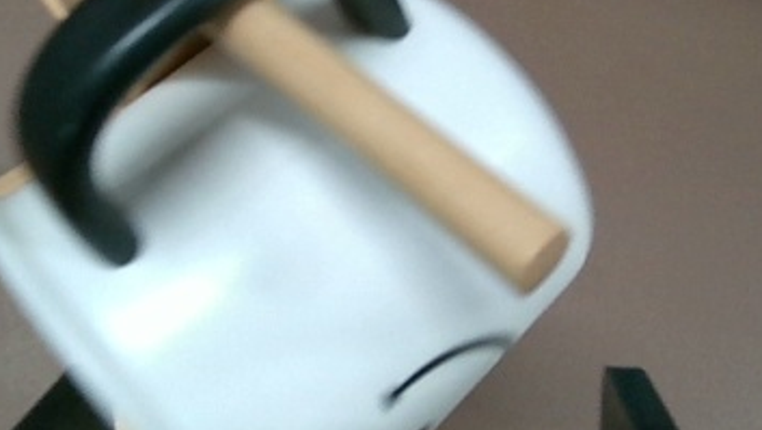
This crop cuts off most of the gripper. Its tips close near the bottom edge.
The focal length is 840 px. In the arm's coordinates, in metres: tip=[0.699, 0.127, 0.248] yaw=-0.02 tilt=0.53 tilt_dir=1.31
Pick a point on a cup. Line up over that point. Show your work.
Cup: pixel (320, 370)
Going straight down, the gripper lands at: (358, 414)
Error right in the picture ≈ -0.009 m
Error up in the picture ≈ 0.004 m
Picture right, in the arm's axes = (cos(yaw), sin(yaw)) = (cos(-0.02), sin(-0.02)) = (1.000, -0.020)
Picture up, in the arm's axes = (-sin(yaw), cos(yaw)) = (0.020, 1.000)
Move = error right * picture right + error up * picture up = -0.009 * (1.000, -0.020) + 0.004 * (0.020, 1.000) = (-0.009, 0.004) m
Goal = tip + move = (0.699, 0.127) + (-0.009, 0.004) = (0.690, 0.131) m
Distance to move = sqrt((-0.009)^2 + 0.004^2) = 0.010 m
Lined up before moving (within 0.02 m)? 0.010 < 0.02, so yes
